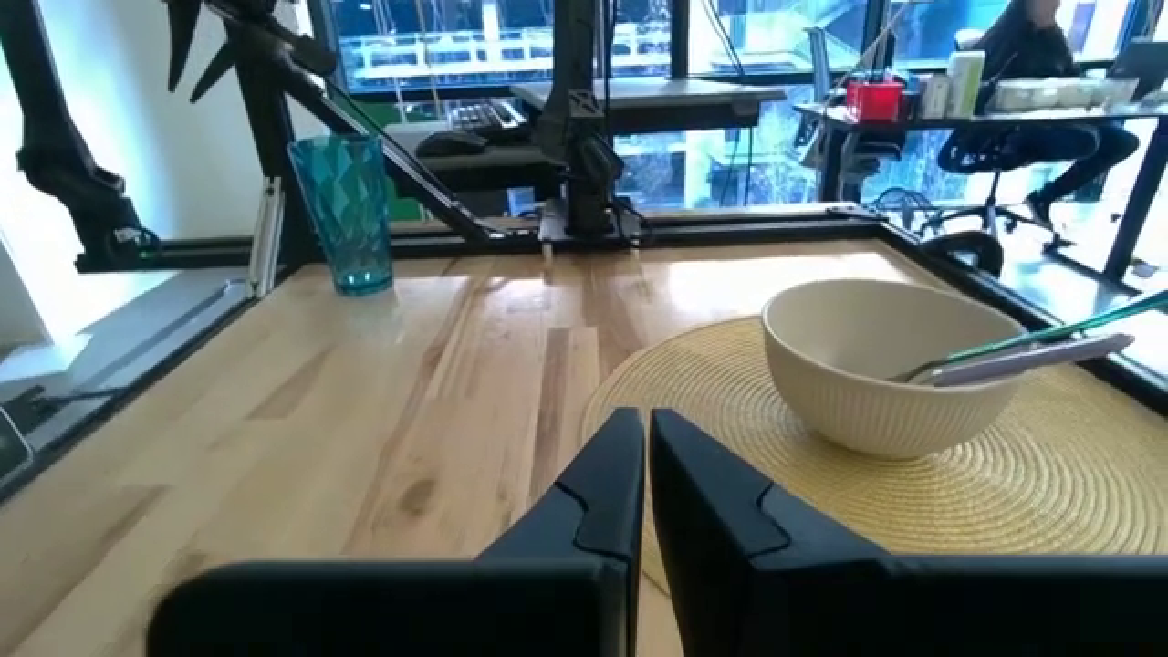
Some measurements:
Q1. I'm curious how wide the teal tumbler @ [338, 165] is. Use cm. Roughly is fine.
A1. 8 cm

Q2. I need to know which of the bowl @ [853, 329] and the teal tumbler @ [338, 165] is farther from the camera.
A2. The teal tumbler

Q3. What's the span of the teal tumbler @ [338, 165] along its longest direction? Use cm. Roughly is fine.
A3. 16 cm

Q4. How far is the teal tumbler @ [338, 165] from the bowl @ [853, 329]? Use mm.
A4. 495 mm

